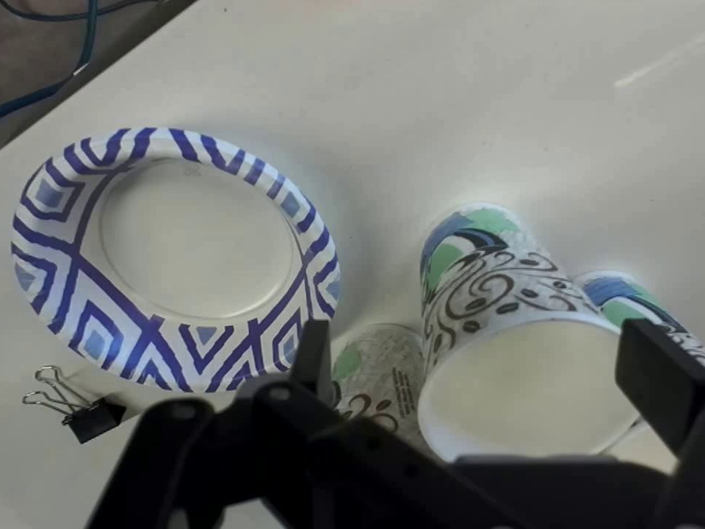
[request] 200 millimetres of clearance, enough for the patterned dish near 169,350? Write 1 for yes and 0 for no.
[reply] 1
